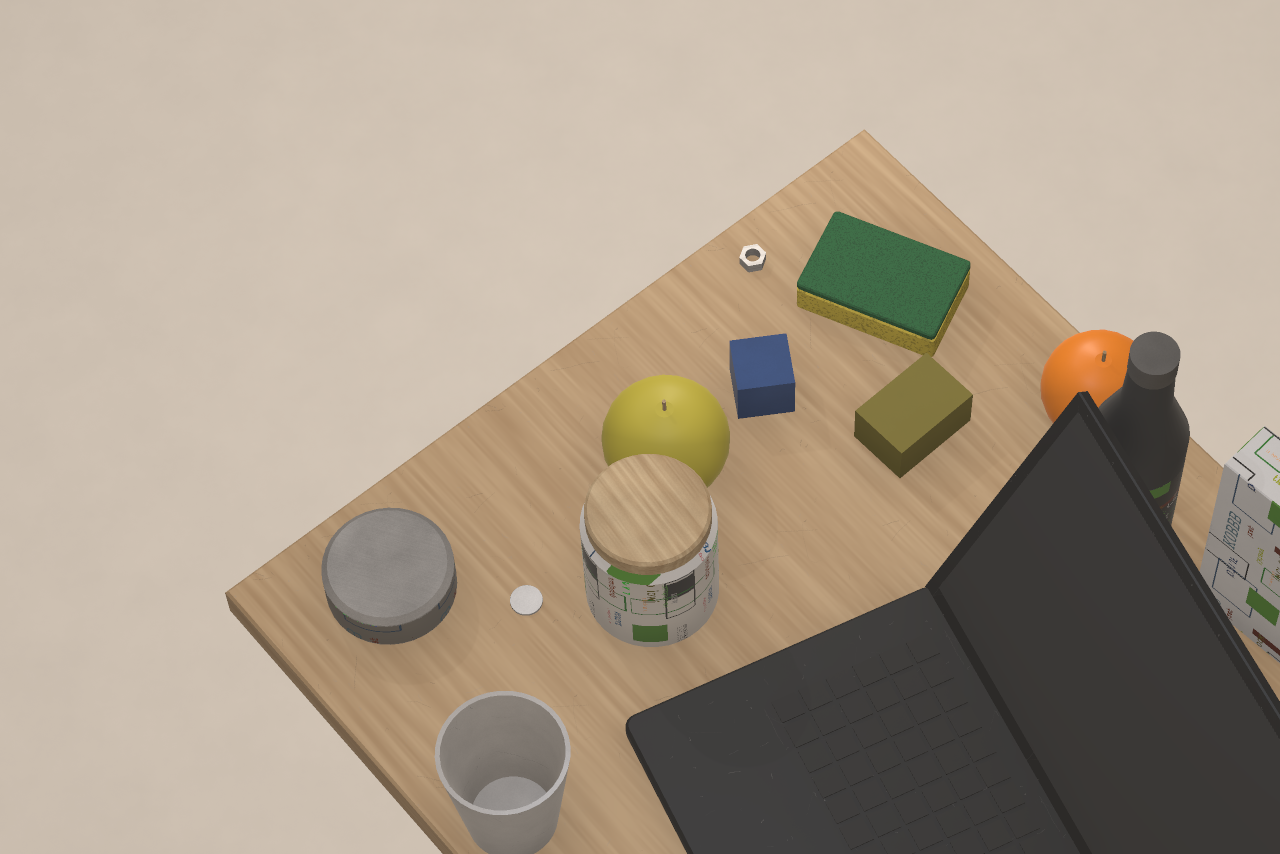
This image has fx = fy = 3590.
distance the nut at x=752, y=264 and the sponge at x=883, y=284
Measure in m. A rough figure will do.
Around 0.1m, point to point.
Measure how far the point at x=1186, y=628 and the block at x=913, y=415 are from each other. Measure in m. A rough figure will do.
Straight line: 0.3m.
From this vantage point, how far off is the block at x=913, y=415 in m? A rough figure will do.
Around 2.3m.
